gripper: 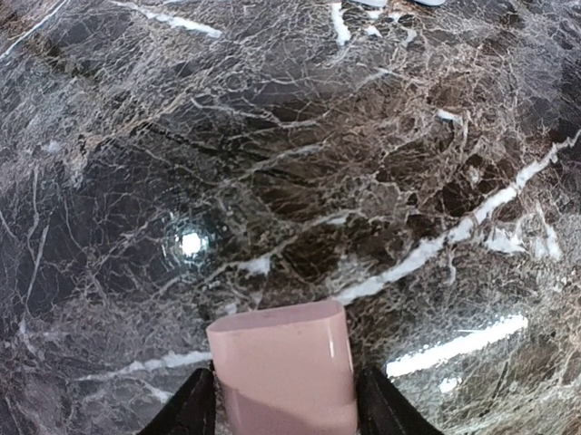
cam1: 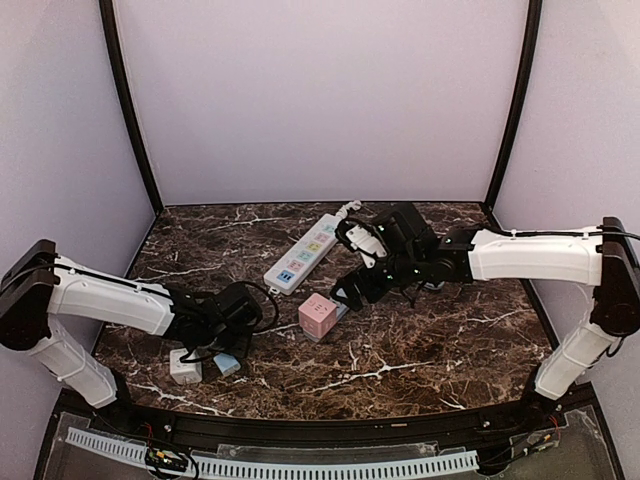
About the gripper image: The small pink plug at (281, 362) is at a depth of 78 mm.
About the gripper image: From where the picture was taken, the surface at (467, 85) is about 109 mm away.
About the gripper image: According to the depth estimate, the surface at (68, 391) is 114 mm from the camera.
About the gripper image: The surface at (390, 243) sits 107 mm from the camera.
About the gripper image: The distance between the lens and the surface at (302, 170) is 112 mm.
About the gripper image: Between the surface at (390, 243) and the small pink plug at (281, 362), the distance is 57 mm.
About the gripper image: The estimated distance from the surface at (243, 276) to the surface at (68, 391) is 115 mm.
